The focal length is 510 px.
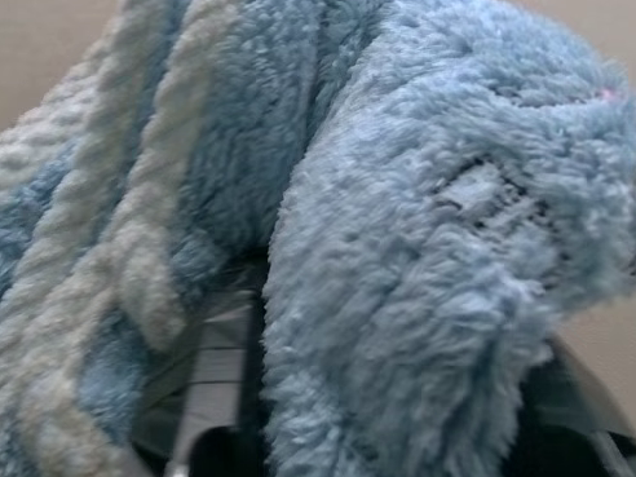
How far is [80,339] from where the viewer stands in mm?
74

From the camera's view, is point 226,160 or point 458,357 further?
point 226,160

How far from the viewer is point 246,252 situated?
0.084m

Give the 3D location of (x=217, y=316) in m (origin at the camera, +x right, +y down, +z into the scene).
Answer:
(-0.013, 0.010, 0.068)

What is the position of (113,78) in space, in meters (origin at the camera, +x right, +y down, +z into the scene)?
(-0.036, -0.028, 0.087)

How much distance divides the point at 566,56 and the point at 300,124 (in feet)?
0.130

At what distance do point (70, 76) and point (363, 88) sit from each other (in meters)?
0.066

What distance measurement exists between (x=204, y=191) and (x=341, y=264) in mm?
32

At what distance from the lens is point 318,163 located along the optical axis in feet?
0.240

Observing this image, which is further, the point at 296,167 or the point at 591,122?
the point at 296,167

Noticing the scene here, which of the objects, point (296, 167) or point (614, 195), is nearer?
point (614, 195)

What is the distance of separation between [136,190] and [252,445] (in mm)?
45

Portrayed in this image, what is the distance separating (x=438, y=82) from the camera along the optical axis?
68 mm

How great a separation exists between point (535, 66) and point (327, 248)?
0.036 m

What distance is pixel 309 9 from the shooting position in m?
0.084

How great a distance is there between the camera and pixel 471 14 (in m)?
0.077

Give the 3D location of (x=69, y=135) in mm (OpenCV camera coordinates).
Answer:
(-47, -20, 94)

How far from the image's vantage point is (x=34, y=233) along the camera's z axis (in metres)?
0.086

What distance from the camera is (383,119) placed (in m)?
0.069

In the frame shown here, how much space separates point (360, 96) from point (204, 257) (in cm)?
3.5

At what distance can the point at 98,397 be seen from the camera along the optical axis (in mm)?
71
